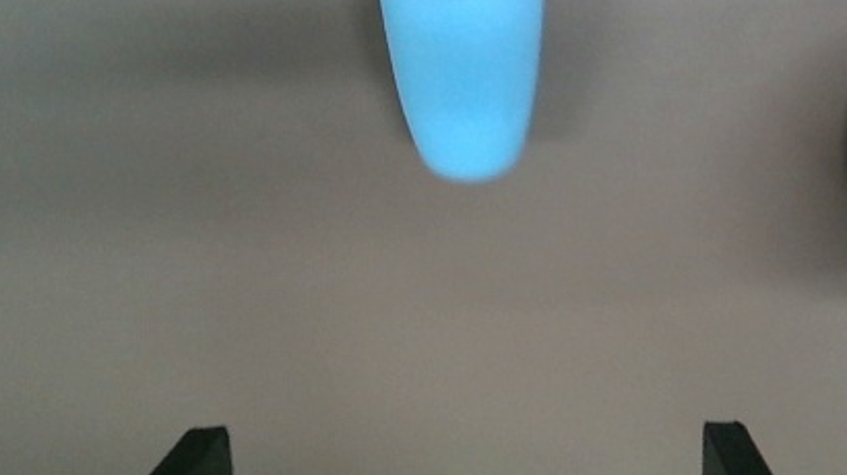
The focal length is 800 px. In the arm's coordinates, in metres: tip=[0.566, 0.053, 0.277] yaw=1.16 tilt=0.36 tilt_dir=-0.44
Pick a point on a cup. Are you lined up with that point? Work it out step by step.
Cup: at (486, 91)
Going straight down, the gripper lands at: (494, 58)
Offset right in the picture: about -0.004 m
Offset up in the picture: about -0.017 m
Picture right, in the arm's axes = (cos(yaw), sin(yaw)) = (cos(1.16), sin(1.16)) = (0.399, 0.917)
Picture up, in the arm's axes = (-sin(yaw), cos(yaw)) = (-0.917, 0.399)
Move = offset right * picture right + offset up * picture up = -0.004 * (0.399, 0.917) + (-0.017) * (-0.917, 0.399) = (0.014, -0.010) m
Target = tip + move = (0.566, 0.053) + (0.014, -0.010) = (0.580, 0.043) m
Distance to move = sqrt(0.014^2 + (-0.010)^2) = 0.017 m
Lined up (within 0.02 m)? 0.017 < 0.02, so yes
